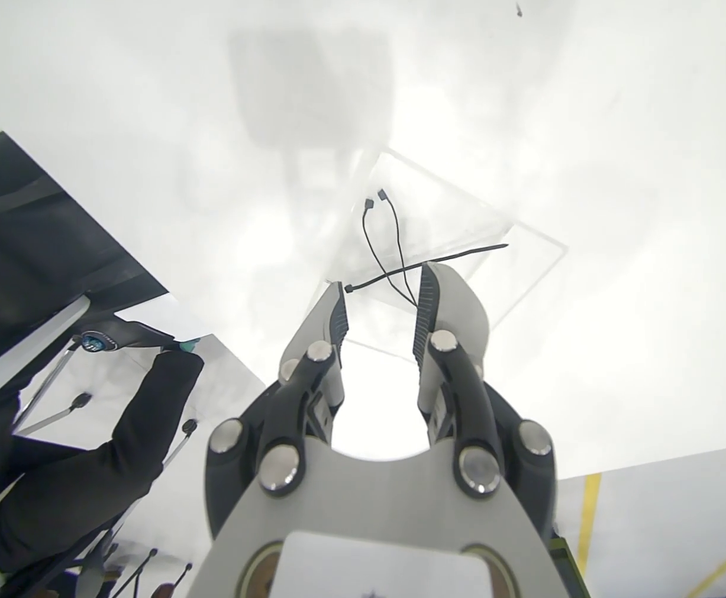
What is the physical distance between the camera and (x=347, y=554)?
5.1cm

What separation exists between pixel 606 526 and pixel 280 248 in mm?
3330

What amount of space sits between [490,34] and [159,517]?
3.087 m

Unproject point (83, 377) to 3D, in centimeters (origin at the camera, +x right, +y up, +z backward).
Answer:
(-123.1, -34.1, -130.7)

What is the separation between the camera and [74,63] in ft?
0.379

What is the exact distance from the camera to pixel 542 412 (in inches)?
9.59

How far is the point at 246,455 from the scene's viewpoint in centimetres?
7.1

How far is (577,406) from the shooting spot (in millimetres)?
237

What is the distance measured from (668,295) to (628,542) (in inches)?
142.92

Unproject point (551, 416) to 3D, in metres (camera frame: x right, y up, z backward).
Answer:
(0.182, -0.111, -0.247)

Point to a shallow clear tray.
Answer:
(531, 250)

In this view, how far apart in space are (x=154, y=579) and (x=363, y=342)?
4115mm

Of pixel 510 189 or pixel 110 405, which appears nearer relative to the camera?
pixel 510 189

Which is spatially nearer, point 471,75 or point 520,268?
point 471,75

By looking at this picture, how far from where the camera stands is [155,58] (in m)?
0.113

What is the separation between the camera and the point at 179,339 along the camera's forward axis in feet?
2.204

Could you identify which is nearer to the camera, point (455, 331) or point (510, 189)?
point (455, 331)

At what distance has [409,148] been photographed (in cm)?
12.5
